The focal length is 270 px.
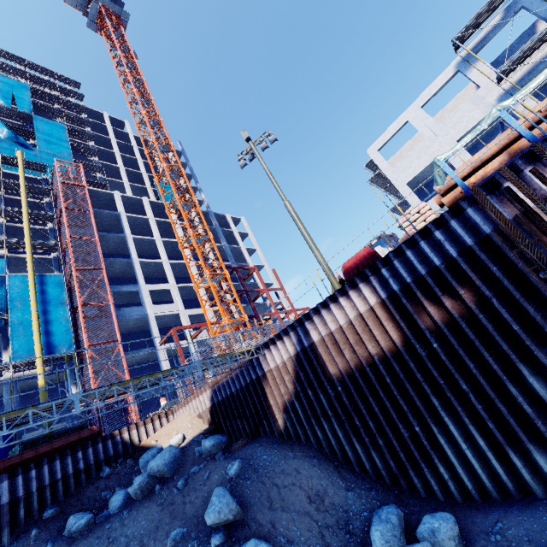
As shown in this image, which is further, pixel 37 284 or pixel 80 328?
pixel 80 328

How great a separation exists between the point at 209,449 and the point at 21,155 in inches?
1466

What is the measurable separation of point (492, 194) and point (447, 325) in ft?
12.9

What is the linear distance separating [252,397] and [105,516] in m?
8.50

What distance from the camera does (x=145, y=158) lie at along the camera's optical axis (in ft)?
192

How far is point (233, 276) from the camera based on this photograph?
50656mm

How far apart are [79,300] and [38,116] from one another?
117ft

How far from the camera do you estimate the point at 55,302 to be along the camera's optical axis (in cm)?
2467

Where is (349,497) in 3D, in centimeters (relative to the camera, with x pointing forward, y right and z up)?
(944, 261, -774)

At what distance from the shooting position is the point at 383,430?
31.9 ft

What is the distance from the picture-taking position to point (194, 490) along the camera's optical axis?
38.6 ft

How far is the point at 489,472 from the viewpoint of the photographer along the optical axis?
769 cm

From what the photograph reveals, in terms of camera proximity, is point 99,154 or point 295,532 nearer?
point 295,532

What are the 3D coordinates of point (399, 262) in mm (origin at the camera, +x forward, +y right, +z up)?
(9242, 4260, 361)

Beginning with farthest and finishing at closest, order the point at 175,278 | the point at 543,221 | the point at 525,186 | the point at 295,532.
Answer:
1. the point at 175,278
2. the point at 295,532
3. the point at 543,221
4. the point at 525,186

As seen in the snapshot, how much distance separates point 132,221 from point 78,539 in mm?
36089

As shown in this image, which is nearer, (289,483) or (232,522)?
(232,522)

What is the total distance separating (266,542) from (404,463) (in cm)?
505

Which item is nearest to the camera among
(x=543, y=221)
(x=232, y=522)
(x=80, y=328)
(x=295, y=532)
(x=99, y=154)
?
(x=543, y=221)

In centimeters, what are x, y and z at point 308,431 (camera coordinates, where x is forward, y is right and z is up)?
(1170, 152, -674)

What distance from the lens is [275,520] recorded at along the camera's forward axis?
9203 mm

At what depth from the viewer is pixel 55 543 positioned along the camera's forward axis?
11922 mm

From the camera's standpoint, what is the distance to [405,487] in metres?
9.07
